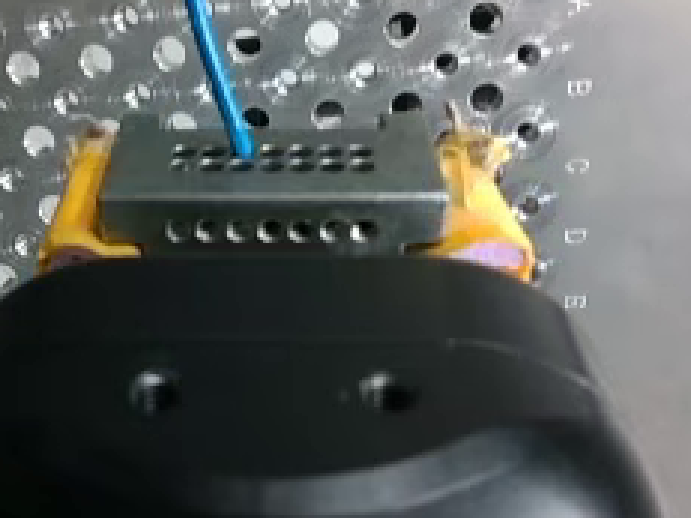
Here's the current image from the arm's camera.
Which has the larger depth value, point 148,270 or point 686,309?
A) point 686,309
B) point 148,270

A

How far back from the lens is point 97,426?
A) 1.8 cm
B) 0.9 cm
C) 3.6 cm
D) 7.4 cm

D

Could you tell me how far apart point 456,504 and point 417,19 really are?
A) 36.5 cm
B) 17.9 cm
C) 74.3 cm
D) 8.8 cm

B

Distance of point 417,19 from the lens?
A) 23.3 cm
B) 11.2 cm

A

Depth to point 309,453, please.
A) 1.4 cm
B) 4.2 cm
C) 7.2 cm
D) 2.4 cm

C

Report the depth value at point 402,315.
A) 8.7 cm
B) 16.7 cm
C) 31.9 cm
D) 4.6 cm

A

Camera distance of point 456,504?
A) 7.3 cm
B) 14.6 cm
C) 5.1 cm
D) 10.3 cm

A

